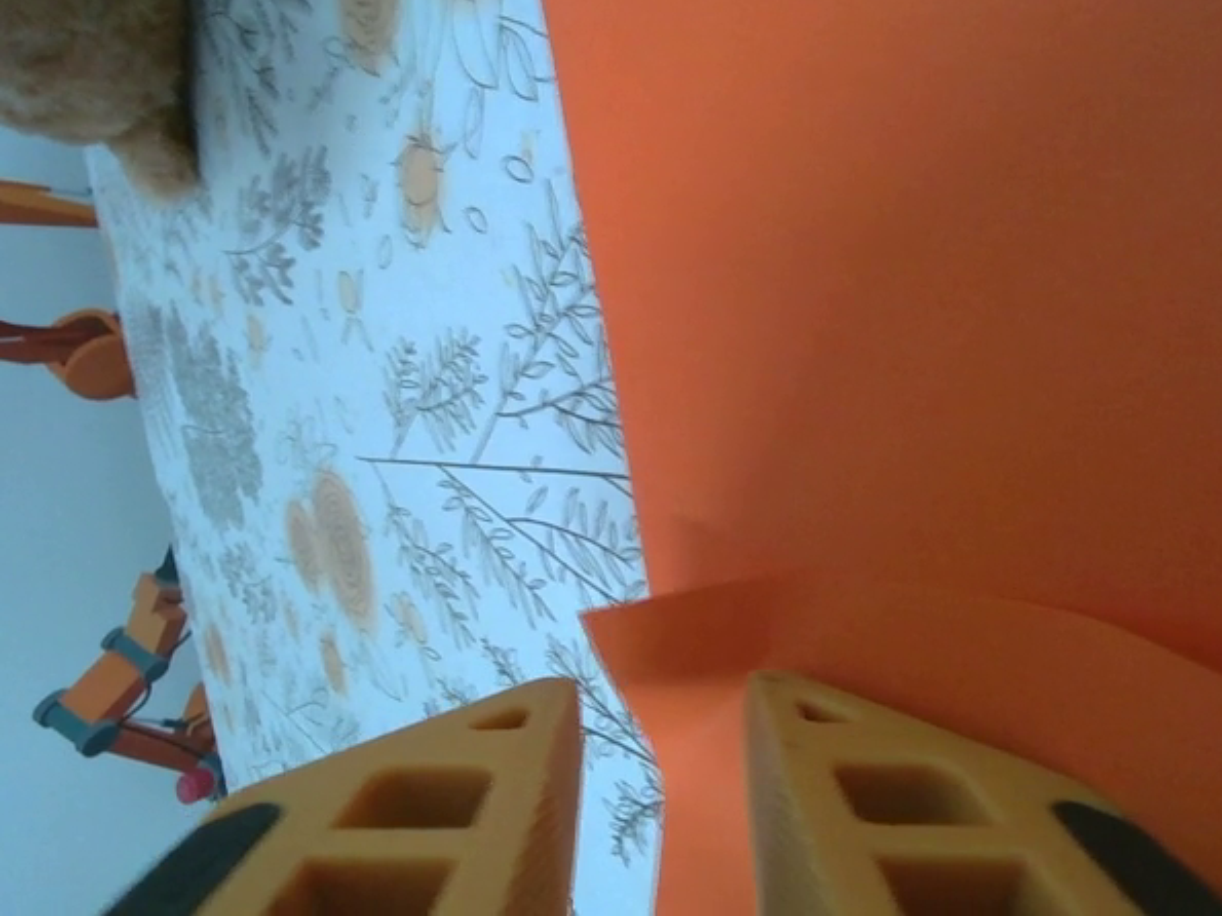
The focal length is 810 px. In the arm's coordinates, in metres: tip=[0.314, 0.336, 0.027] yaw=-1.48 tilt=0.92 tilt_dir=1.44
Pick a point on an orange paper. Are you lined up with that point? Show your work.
Orange paper: at (951, 212)
Going straight down, the gripper lands at: (678, 709)
Gap right in the image ~ 0.023 m
Gap up in the image ~ 0.056 m
Image right, in the arm's axes = (cos(yaw), sin(yaw)) = (cos(-1.48), sin(-1.48)) = (0.091, -0.996)
Image up, in the arm's axes = (-sin(yaw), cos(yaw)) = (0.996, 0.091)
Move = gap right * image right + gap up * image up = 0.023 * (0.091, -0.996) + 0.056 * (0.996, 0.091) = (0.058, -0.018) m
Target = tip + move = (0.314, 0.336) + (0.058, -0.018) = (0.372, 0.318) m
Distance to move = sqrt(0.058**2 + (-0.018)**2) = 0.061 m
Lined up (within 0.02 m)? 0.061 >= 0.02, so no
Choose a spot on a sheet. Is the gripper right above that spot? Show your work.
Sheet: at (362, 325)
Going straight down, the gripper lands at: (678, 709)
Gap right in the image ~ -0.118 m
Gap up in the image ~ 0.030 m
Image right, in the arm's axes = (cos(yaw), sin(yaw)) = (cos(-1.48), sin(-1.48)) = (0.091, -0.996)
Image up, in the arm's axes = (-sin(yaw), cos(yaw)) = (0.996, 0.091)
Move = gap right * image right + gap up * image up = -0.118 * (0.091, -0.996) + 0.030 * (0.996, 0.091) = (0.019, 0.120) m
Target = tip + move = (0.314, 0.336) + (0.019, 0.120) = (0.333, 0.456) m
Distance to move = sqrt(0.019**2 + 0.120**2) = 0.121 m
Lined up (within 0.02 m)? 0.121 >= 0.02, so no
